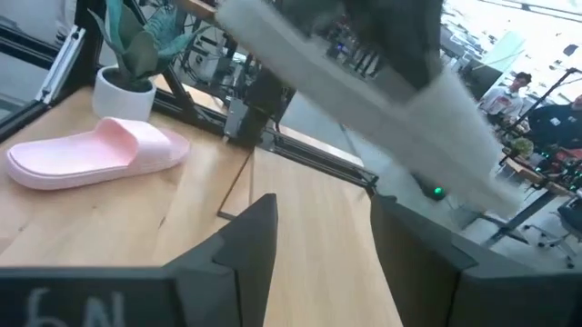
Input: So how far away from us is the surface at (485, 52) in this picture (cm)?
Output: 402.5 cm.
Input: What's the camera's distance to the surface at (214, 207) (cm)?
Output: 51.1 cm.
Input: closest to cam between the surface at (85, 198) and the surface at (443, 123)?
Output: The surface at (443, 123).
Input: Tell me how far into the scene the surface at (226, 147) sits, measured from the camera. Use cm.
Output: 67.2 cm.
